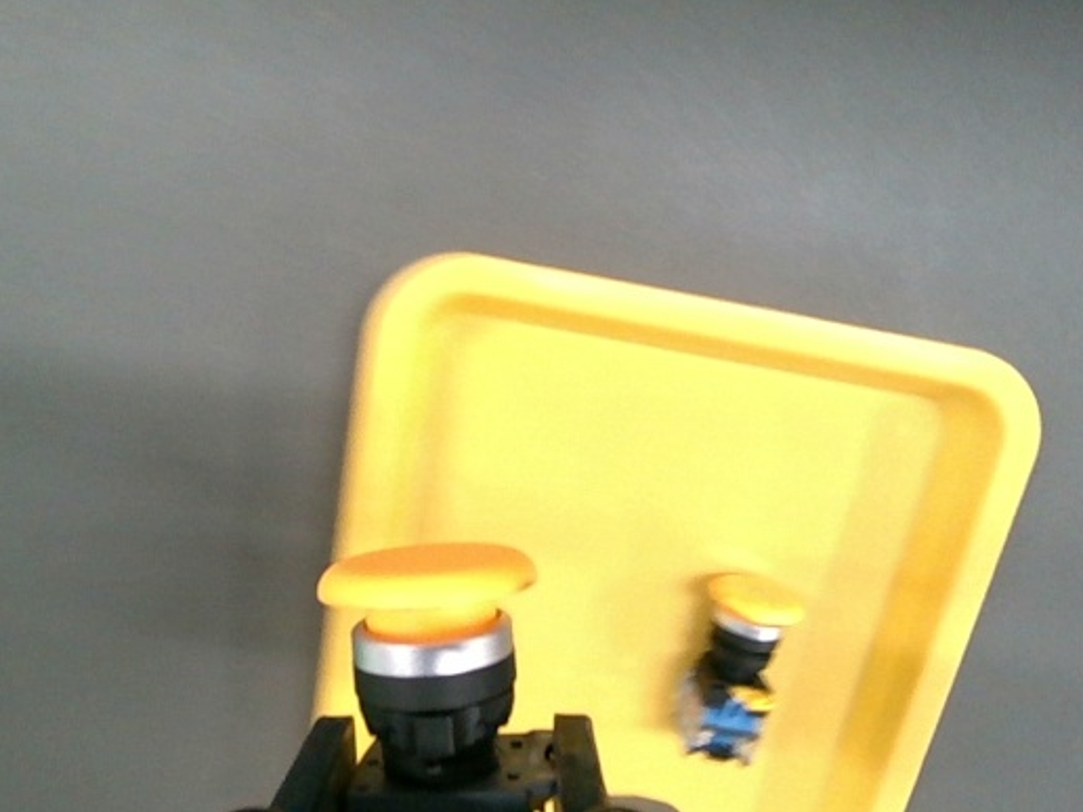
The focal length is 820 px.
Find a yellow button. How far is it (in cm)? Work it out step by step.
Position in the image: (433, 592)
Edge pixels: (317, 592), (513, 592)
Apparent size = 513 - 317 = 196 px
Physical size ≈ 3.4 cm
Distance = focal length · physical size / apparent size = 820 · 3.4 / 196 = 14.2 cm
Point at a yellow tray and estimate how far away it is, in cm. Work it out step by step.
Position in the image: (647, 439)
Edge pixels: (342, 495), (971, 626)
Apparent size = √((971 - 342)² + (626 - 495)²) = 642 px
Physical size ≈ 26.8 cm
Distance = focal length · physical size / apparent size = 820 · 26.8 / 642 = 34.2 cm
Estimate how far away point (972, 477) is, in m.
0.329
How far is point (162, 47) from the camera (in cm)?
31.4
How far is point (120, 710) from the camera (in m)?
0.394
